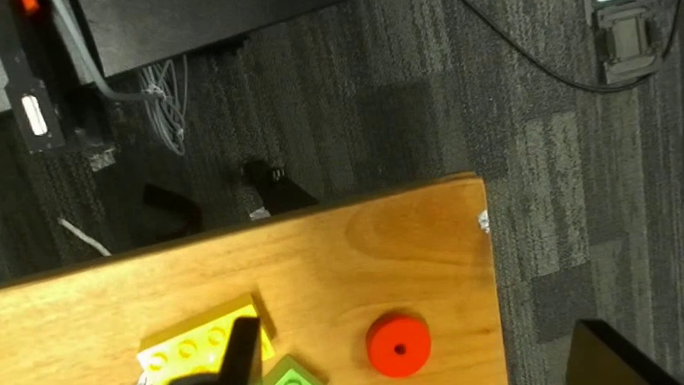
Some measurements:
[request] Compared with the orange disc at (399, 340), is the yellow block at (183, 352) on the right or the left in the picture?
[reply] Left.
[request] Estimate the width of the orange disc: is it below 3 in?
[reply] Yes.
